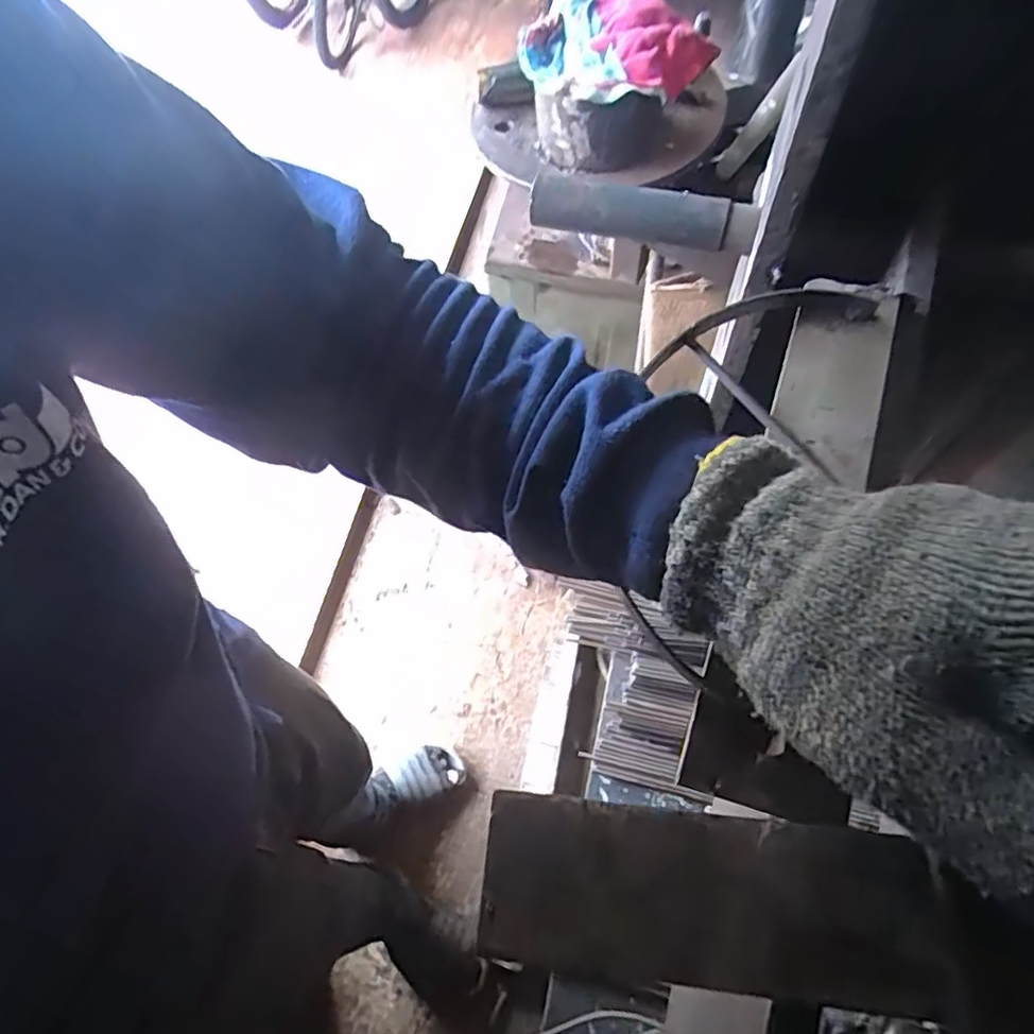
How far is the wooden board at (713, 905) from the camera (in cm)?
20.5
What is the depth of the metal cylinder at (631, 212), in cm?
46.5
